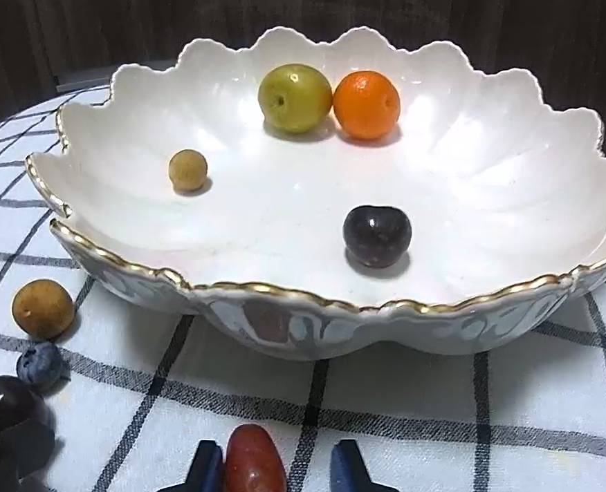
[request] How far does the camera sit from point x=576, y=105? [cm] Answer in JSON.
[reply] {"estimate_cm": 58.0}
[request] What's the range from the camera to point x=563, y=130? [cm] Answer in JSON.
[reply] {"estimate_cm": 20.6}
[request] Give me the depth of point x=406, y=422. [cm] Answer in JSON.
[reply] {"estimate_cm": 13.1}
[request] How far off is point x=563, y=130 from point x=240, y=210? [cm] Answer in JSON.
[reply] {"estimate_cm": 18.7}
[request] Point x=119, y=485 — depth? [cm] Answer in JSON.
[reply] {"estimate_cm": 11.1}
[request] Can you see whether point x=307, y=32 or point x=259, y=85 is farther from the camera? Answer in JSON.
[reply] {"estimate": "point x=307, y=32"}
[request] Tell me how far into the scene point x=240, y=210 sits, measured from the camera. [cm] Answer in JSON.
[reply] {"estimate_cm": 21.5}
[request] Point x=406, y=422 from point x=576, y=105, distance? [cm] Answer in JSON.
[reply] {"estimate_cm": 68.9}
